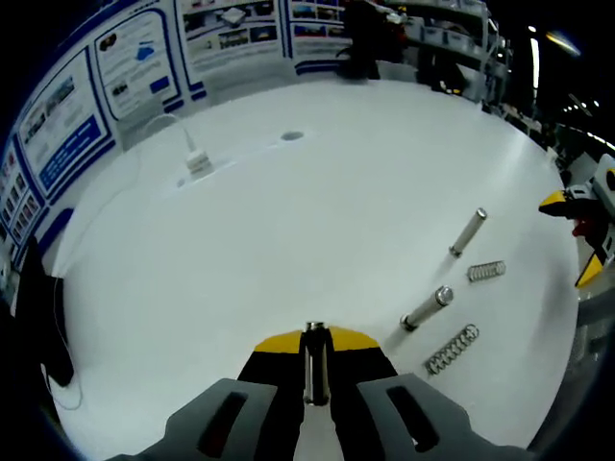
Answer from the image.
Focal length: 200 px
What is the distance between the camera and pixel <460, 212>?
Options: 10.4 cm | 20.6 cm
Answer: 20.6 cm
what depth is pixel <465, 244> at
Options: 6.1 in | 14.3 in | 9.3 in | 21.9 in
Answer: 6.1 in
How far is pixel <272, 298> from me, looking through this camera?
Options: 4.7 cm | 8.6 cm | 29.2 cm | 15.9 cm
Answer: 15.9 cm
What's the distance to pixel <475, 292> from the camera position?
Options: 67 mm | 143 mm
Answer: 143 mm
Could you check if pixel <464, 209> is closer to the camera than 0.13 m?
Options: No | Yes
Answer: No
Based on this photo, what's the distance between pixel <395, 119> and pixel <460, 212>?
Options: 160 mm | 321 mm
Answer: 321 mm
